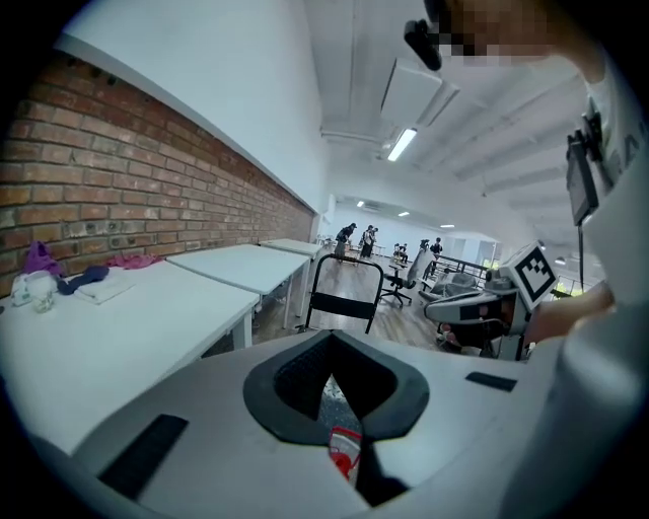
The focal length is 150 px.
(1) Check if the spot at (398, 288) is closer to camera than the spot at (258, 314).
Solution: Nope.
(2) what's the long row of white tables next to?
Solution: the white tables are next to a brick wall.
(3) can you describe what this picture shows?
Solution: a fisheye view of a big indoor workspace with tables along one side, a dark gripper-like part in front, a person close by on the right and more people in the background.
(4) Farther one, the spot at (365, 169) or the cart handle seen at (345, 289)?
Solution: The spot at (365, 169) is the more distant one.
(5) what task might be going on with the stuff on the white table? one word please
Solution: tidying
